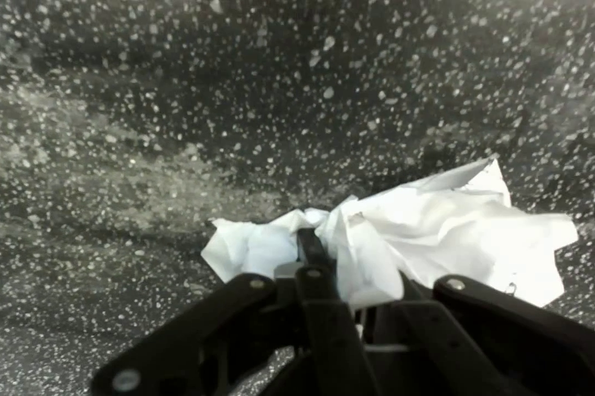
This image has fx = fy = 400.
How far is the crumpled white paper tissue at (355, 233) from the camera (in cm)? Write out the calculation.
Physical span ≈ 14.2 cm
Endpoints: (212, 236), (577, 230)
Apparent span = √((577 - 212)² + (236 - 230)²) = 365 px
Distance from the camera = focal length × physical span / apparent span = 400 × 14.2 / 365 = 15.6 cm
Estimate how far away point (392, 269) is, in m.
0.12
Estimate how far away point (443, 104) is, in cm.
14.5
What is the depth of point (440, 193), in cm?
15.0
